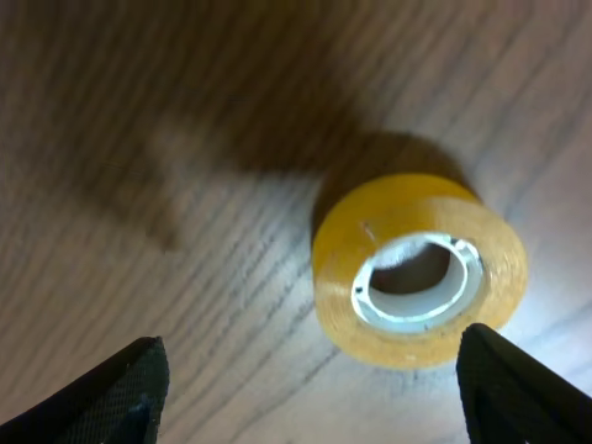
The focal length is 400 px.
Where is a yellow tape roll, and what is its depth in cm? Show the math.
Pixel: (397, 332)
Endpoints: (323, 326), (494, 214)
Size in the image = sqrt((494 - 323)^2 + (326 - 214)^2) = 204 px
Physical size ≈ 5.2 cm
Depth = focal length * physical size / size in the image = 400 * 5.2 / 204 = 10.2 cm
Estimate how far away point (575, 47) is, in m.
0.10
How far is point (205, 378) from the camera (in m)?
0.14
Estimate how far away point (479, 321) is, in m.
0.11
